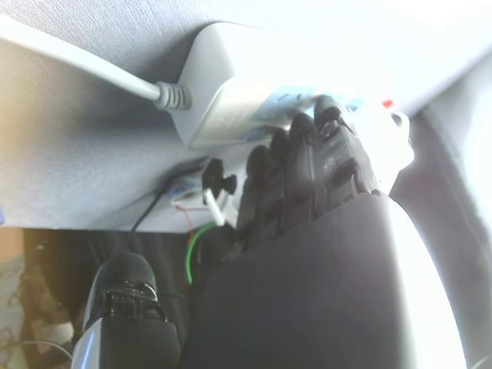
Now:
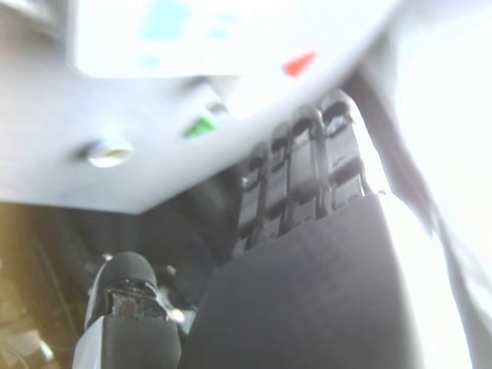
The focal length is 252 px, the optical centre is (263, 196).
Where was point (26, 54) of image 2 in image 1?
[149, 128]
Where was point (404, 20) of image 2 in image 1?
[483, 70]
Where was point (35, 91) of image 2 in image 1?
[144, 153]
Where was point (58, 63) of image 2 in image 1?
[171, 132]
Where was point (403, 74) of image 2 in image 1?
[475, 122]
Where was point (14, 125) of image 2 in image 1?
[117, 178]
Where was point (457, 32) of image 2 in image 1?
out of view
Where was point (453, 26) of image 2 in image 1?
out of view
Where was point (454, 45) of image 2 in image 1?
out of view
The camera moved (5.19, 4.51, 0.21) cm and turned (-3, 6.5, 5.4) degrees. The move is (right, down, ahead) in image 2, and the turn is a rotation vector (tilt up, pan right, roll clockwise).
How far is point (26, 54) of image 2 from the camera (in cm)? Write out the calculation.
Match in image 1: (149, 128)
Lens distortion: too large to triangulate
Depth: about 15.8 cm
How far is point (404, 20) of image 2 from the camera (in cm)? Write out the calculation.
Match in image 1: (483, 70)
Lens distortion: too large to triangulate
Depth: about 45.2 cm
